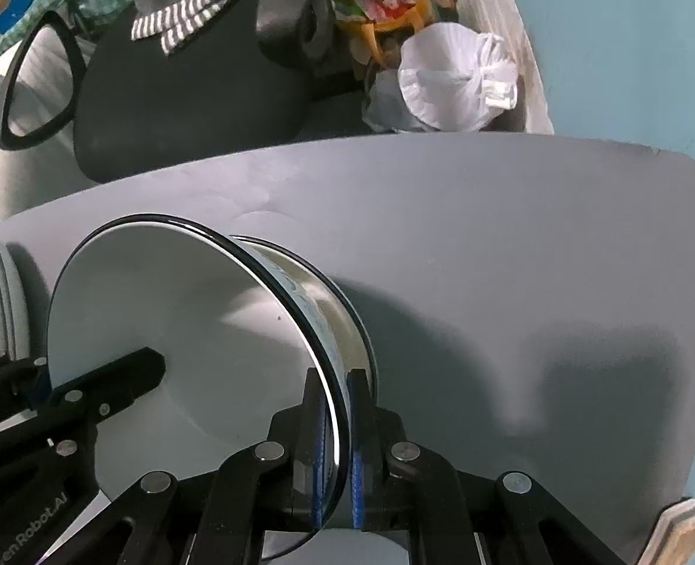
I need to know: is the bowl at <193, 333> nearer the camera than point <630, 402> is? Yes.
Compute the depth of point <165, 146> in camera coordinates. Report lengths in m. The camera is 0.434m from point <165, 146>.
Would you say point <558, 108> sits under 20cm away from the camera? No.
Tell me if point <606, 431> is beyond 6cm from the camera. Yes.
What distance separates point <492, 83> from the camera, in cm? Its depth is about 42.7cm.
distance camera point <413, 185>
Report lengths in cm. Estimated at 16.8cm.
